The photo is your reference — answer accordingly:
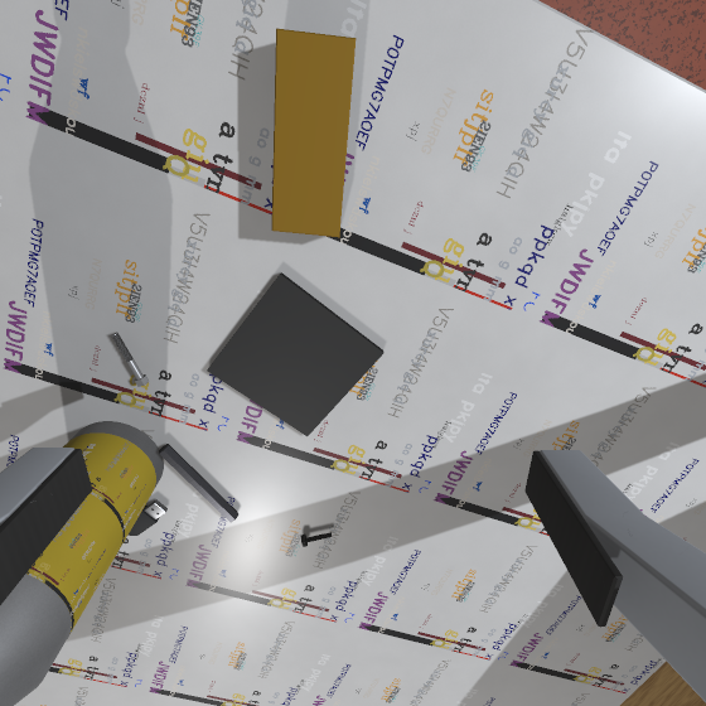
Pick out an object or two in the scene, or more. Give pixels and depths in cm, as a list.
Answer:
- plug (148, 517): 34.1 cm
- bottle (76, 555): 22.9 cm
- tile (295, 356): 29.2 cm
- bolt (130, 361): 29.0 cm
- block (310, 130): 22.2 cm

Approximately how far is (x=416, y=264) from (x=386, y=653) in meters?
0.380

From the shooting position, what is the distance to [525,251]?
10.71 inches

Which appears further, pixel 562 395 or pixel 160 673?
pixel 160 673

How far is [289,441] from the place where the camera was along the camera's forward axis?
0.325 meters

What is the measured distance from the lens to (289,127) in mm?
222

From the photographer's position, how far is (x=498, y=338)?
0.968ft

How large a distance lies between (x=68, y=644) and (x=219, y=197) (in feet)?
1.445

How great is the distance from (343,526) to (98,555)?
17.9 cm

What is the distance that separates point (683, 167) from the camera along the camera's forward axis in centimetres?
25.4

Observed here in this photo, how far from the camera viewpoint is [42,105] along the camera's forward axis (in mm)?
236

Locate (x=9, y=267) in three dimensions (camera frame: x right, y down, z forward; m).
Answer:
(-0.213, -0.053, 0.270)

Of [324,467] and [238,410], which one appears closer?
[238,410]

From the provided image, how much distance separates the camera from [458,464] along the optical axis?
336mm

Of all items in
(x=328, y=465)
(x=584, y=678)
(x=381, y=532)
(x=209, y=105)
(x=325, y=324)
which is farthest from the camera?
(x=584, y=678)

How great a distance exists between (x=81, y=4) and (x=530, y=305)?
29.8 cm

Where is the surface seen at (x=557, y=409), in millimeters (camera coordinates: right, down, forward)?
(149, 41, 318)

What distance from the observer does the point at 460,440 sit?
32.7cm
